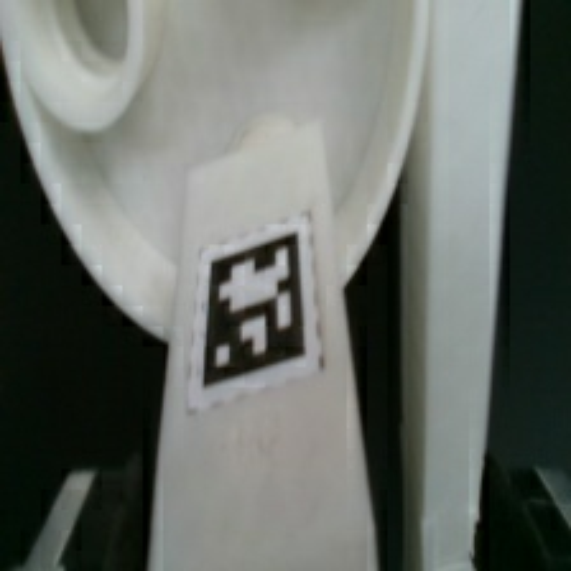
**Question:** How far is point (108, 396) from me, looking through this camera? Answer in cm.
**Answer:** about 16.2 cm

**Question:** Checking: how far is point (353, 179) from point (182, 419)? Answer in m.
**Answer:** about 0.072 m

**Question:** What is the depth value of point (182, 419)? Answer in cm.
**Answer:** about 7.4 cm

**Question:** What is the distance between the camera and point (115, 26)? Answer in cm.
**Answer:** about 11.5 cm

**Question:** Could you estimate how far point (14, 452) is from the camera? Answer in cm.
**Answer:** about 16.8 cm

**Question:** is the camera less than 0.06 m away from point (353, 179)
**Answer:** no

